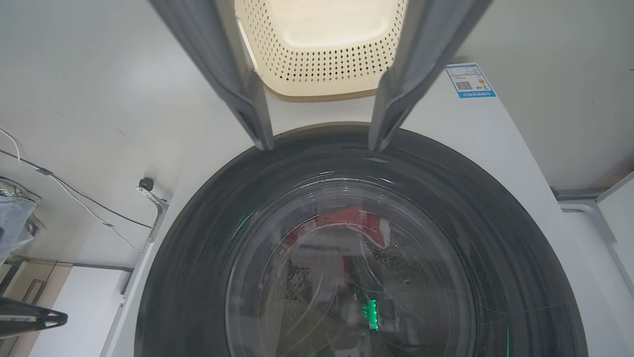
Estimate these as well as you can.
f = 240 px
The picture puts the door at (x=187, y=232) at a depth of 30.2 cm.
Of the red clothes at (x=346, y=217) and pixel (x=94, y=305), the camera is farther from pixel (x=94, y=305).
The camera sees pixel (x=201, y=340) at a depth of 25.2 cm.
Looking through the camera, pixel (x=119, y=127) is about 71.4 cm away.
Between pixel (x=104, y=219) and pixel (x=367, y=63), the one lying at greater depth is pixel (x=104, y=219).
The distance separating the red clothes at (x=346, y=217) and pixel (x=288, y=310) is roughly 15.8 cm.
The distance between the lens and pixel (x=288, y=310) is 31.4 cm.
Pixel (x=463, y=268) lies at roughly 28.9 cm from the camera.
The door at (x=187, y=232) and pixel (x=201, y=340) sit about 12.3 cm from each other.
